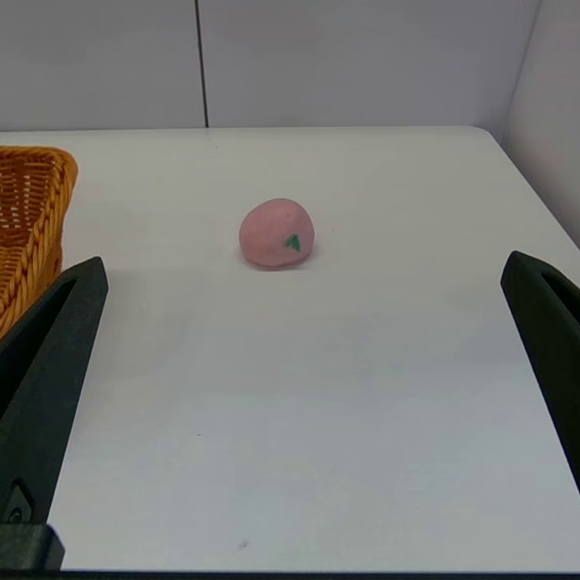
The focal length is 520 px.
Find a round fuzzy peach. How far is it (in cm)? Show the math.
Position in the image: (275, 232)
Opposite edges: (239, 244), (312, 226)
Apparent span = √((312 - 239)² + (244 - 226)²) = 75 px
True span ≈ 6.1 cm
Distance = focal length · true span / apparent span = 520 · 6.1 / 75 = 42.3 cm
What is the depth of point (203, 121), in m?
0.66
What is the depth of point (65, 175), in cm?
38.9
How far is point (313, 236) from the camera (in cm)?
43.3
